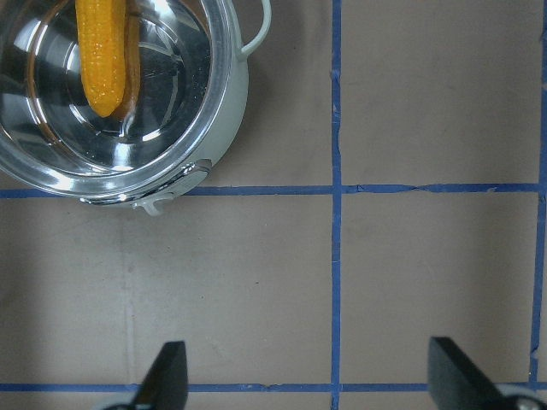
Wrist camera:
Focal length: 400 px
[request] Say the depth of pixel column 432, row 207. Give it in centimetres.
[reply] 45.4 cm.
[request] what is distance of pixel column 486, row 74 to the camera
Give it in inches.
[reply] 17.3 in.
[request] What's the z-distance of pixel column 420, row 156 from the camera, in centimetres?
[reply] 45.0 cm.
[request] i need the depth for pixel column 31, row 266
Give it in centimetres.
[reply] 46.5 cm.
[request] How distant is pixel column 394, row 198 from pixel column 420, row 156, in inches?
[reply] 2.2 in.
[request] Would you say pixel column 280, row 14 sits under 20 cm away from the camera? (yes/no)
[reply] No.
